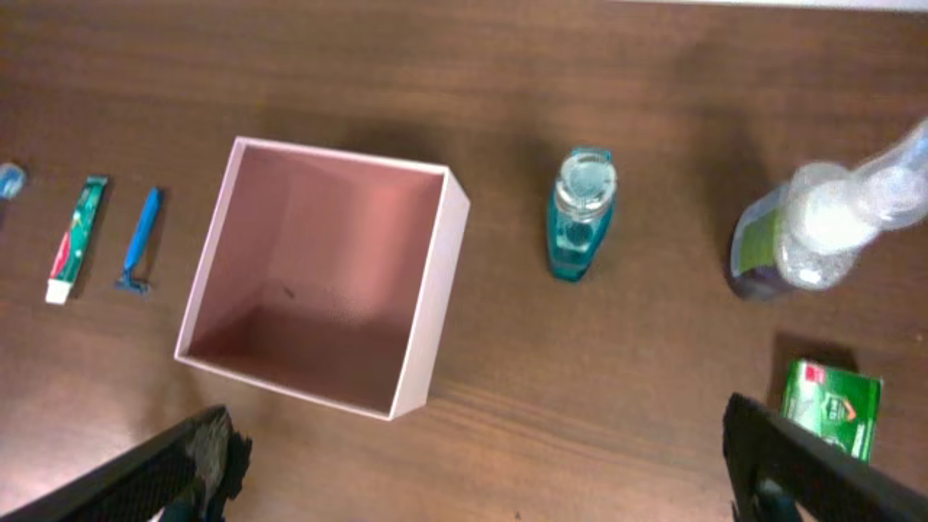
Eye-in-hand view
Distance from the claw tips to the blue mouthwash bottle at (582, 205) is estimated at 18.2 centimetres.
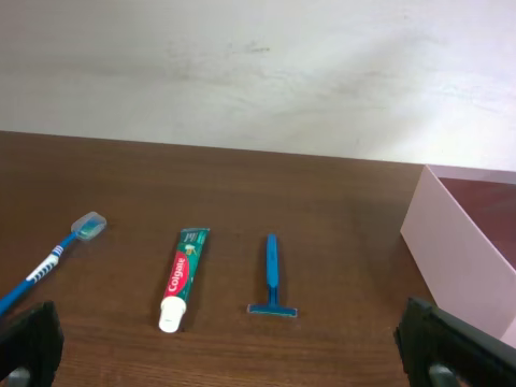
Distance from the claw tips to the toothpaste tube at (192, 235) is estimated at 28.8 centimetres.
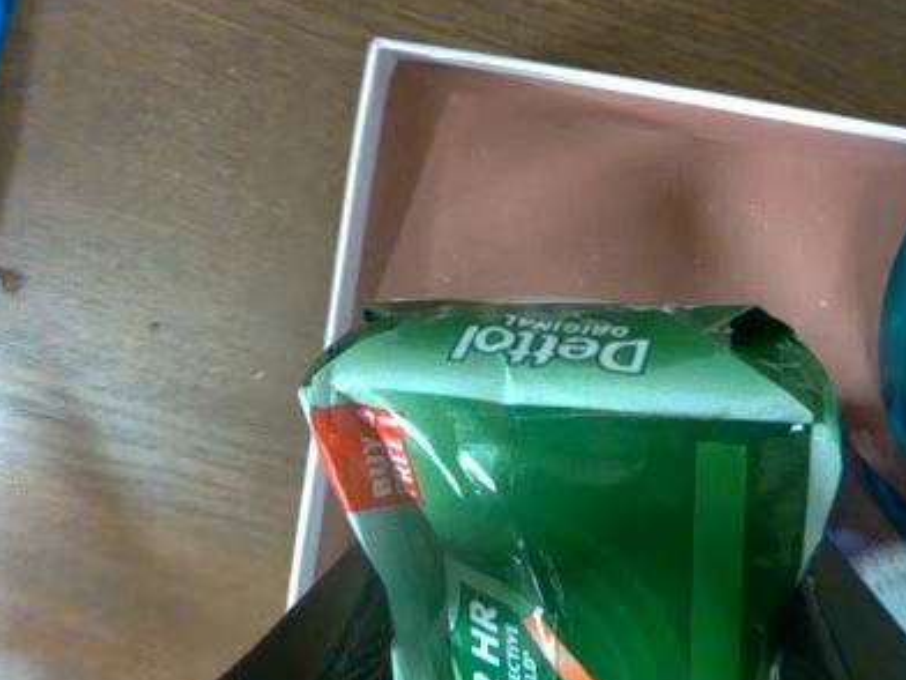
Distance from the claw tips to the green Dettol pack at (578, 452) is estimated at 3.0 centimetres.
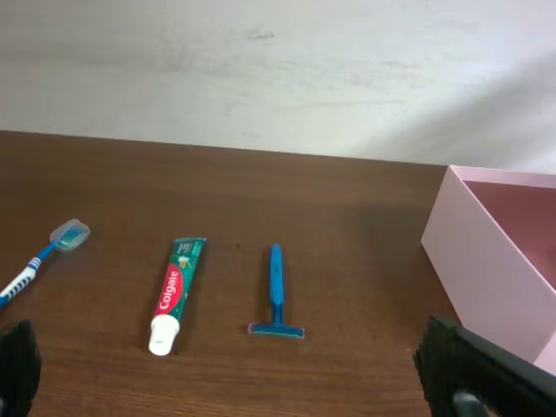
Distance from the claw tips to the toothbrush at (70, 234) is estimated at 33.6 centimetres.
